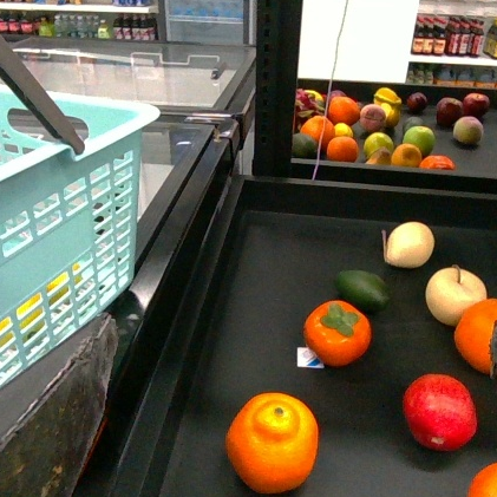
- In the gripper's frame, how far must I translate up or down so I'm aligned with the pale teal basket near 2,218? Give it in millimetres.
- The gripper should go 69 millimetres down.
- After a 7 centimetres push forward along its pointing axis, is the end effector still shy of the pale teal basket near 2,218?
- Yes.
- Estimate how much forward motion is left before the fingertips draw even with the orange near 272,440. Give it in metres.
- Looks like 0.214 metres.
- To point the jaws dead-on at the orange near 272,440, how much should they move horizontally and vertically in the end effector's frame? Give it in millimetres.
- Move the gripper 2 millimetres right and 329 millimetres down.
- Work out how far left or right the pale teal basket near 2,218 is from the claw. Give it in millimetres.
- It's 170 millimetres left.
